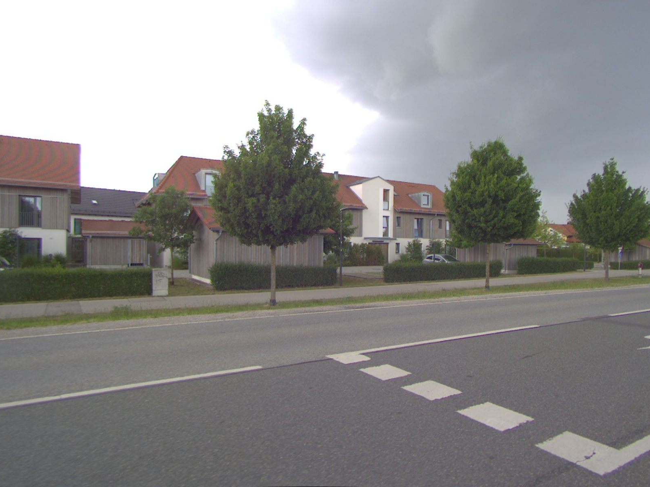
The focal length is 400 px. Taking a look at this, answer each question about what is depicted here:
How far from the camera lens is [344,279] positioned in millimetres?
25384

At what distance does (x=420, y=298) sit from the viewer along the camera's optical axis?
12.9 meters

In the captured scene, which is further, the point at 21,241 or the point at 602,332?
the point at 21,241

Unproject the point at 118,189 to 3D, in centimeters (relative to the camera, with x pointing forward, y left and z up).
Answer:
(6152, 3222, 815)

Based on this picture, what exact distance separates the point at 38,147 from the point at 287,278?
80.0 feet

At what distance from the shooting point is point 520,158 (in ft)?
65.4

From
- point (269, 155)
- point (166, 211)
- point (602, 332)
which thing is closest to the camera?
point (602, 332)

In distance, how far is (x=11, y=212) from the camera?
2710 cm

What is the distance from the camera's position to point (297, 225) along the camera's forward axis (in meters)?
12.8

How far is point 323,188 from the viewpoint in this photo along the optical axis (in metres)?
13.0

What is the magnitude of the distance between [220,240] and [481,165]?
1312 cm

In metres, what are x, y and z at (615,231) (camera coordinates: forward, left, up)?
(25.87, -18.34, 0.74)

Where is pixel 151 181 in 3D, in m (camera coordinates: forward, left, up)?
(38.05, 16.73, 5.78)

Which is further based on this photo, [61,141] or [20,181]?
[61,141]

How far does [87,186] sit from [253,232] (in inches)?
2205

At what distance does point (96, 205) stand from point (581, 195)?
5674cm

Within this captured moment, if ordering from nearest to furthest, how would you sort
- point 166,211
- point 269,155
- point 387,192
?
point 269,155 → point 166,211 → point 387,192

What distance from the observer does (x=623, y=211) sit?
2524 centimetres

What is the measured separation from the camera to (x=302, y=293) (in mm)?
17601

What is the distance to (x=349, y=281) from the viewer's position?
22.3 m

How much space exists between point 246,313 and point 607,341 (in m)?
6.77

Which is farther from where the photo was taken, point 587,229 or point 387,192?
point 387,192

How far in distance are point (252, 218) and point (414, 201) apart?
124 feet
